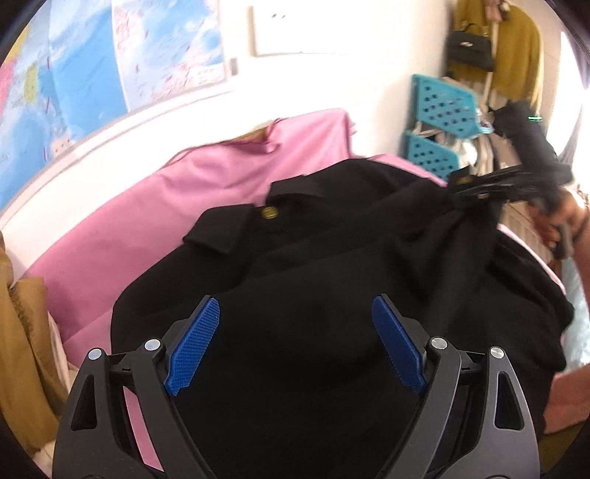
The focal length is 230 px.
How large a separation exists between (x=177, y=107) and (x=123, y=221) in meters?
0.155

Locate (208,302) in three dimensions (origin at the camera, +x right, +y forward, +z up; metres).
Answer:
(-0.043, 0.104, -0.032)

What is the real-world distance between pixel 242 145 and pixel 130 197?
0.548ft

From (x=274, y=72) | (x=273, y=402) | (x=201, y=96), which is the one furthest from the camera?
(x=274, y=72)

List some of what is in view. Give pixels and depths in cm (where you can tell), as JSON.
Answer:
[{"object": "black coat", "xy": [332, 258]}, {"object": "pink sheet", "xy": [177, 206], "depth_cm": 26.9}]

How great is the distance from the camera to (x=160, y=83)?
0.592ft

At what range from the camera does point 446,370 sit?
53mm

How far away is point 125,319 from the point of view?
6.41 inches

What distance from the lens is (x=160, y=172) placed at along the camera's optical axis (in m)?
0.241

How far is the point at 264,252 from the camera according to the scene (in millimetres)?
205

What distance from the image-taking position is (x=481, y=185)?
7.60 inches

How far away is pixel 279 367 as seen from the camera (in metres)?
0.134

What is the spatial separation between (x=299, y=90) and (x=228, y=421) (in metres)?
0.425

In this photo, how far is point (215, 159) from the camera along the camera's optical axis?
0.280 metres

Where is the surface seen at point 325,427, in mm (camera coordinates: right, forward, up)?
(21, 111, -126)

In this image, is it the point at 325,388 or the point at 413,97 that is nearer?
the point at 325,388

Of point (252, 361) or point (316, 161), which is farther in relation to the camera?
point (316, 161)

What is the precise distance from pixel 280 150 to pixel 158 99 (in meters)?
0.195
